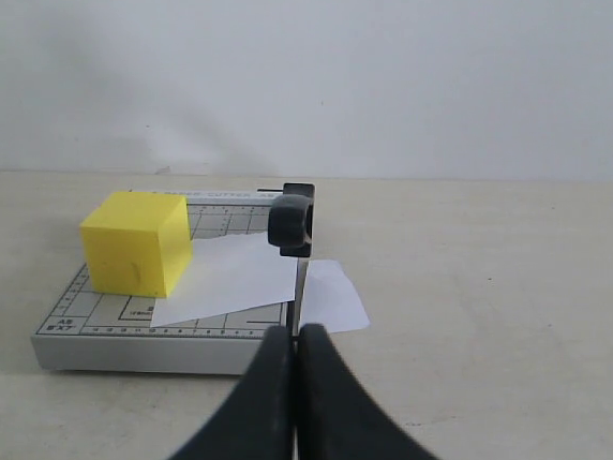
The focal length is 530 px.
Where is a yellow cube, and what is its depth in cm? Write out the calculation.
Pixel: (137, 237)
Endpoints: (84, 244), (191, 244)
Apparent size = 191 − 84 = 107 px
Actual size ≈ 8.5 cm
Depth = focal length × actual size ÷ apparent size = 530 × 8.5 ÷ 107 = 42.1 cm
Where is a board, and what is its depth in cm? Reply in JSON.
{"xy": [91, 329], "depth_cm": 38.1}
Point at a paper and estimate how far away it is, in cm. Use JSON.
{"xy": [237, 272], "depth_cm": 44.1}
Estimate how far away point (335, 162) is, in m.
0.685
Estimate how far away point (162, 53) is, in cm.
63.5
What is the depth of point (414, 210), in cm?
61.1
